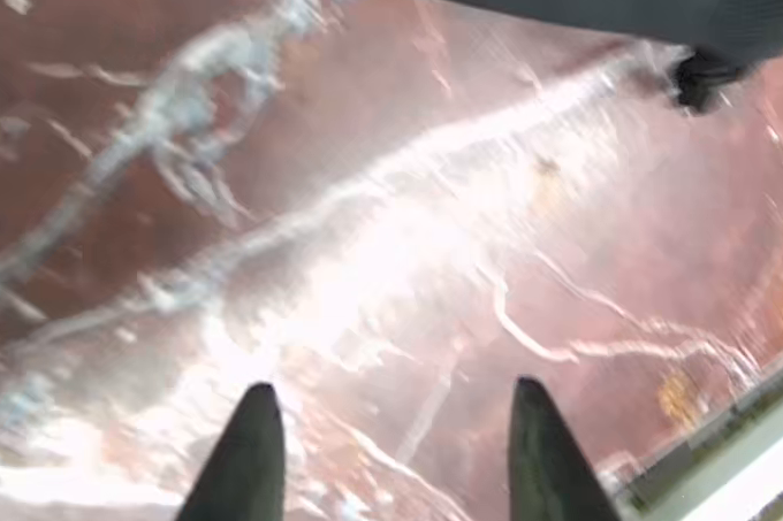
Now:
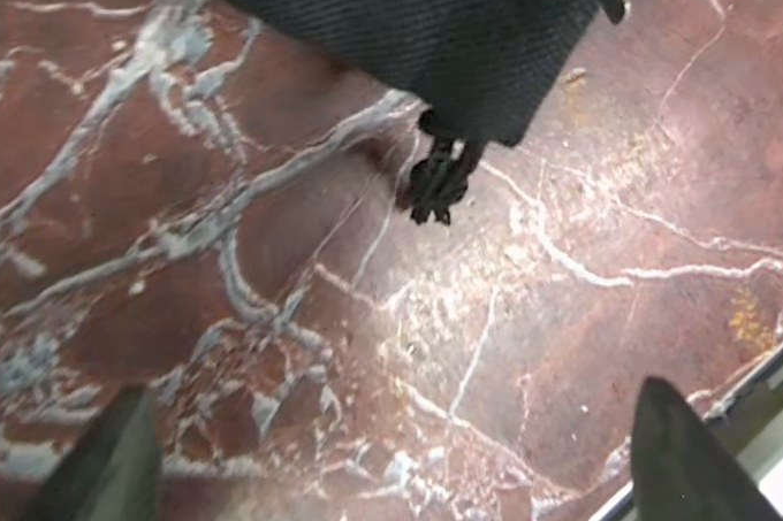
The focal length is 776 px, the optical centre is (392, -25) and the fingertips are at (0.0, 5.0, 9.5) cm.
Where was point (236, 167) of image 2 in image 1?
[227, 233]
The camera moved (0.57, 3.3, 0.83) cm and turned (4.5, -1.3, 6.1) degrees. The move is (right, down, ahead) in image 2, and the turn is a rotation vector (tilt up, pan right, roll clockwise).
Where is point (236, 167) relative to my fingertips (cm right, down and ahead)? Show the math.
In image 1: (227, 233)
Lens distortion: small
Corrected for the turn = (227, 233) rotated by (-4.5, 1.3, -6.1) degrees = (273, 317)
Parallax in y = 317 - 167 = 150 px
Pixels from centre = 317 - (-25) = 342 px
Depth = (focal length · move down - pixels from centre · move ahead) / parallax = (776 · 3.3 - 342 · 0.83) / 150 = (2560.8 - 283.86) / 150 = 2276.94 / 150 = 15.2 cm
Right of the camera ≈ -3.1 cm
Down from the camera ≈ 3.5 cm
Offset = (right, down, depth) - fingertips = (-3.1, 3.5, 15.2) - (0.0, 5.0, 9.5) = (-3.1, -1.5, 5.7) cm
Would closing now pinch that exact spot? no
